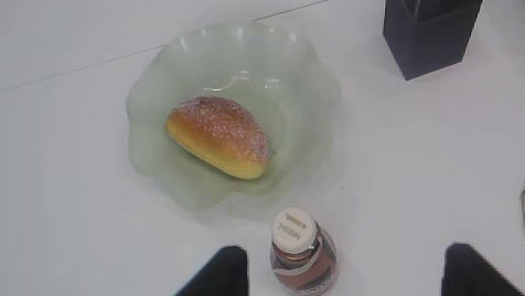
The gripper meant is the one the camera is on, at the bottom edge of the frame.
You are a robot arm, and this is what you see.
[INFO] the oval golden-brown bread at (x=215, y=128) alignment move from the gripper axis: 12.2 centimetres to the left; 10.6 centimetres down
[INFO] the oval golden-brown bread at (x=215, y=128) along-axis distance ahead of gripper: 39.8 centimetres
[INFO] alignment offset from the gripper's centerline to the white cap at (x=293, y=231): 3.3 centimetres to the left; 12.3 centimetres down
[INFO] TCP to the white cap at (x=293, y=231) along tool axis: 23.3 centimetres
